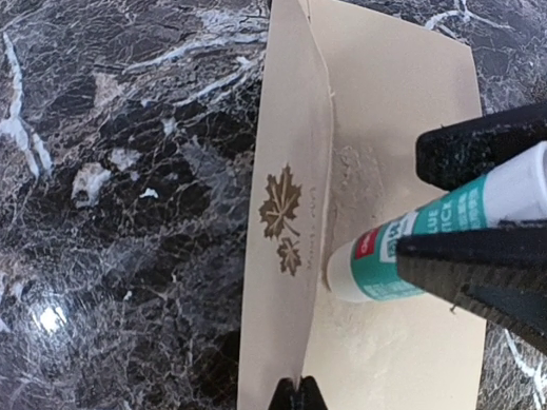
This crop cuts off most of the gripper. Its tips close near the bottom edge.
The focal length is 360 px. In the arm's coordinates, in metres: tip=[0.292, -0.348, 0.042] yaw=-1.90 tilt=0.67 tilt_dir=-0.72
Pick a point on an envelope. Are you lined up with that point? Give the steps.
Envelope: pixel (359, 79)
Spot straight below the gripper: (278, 372)
Offset right in the picture ≈ 0.037 m
Offset up in the picture ≈ 0.113 m
Picture right, in the arm's axes = (cos(yaw), sin(yaw)) = (cos(-1.90), sin(-1.90)) = (-0.323, -0.946)
Picture up, in the arm's axes = (-sin(yaw), cos(yaw)) = (0.946, -0.323)
Move = offset right × picture right + offset up × picture up = 0.037 × (-0.323, -0.946) + 0.113 × (0.946, -0.323) = (0.095, -0.072) m
Target = tip + move = (0.292, -0.348) + (0.095, -0.072) = (0.387, -0.420) m
Length of the move = √(0.095² + (-0.072)²) = 0.119 m
Lined up (within 0.02 m)? 0.119 ≥ 0.02, so no
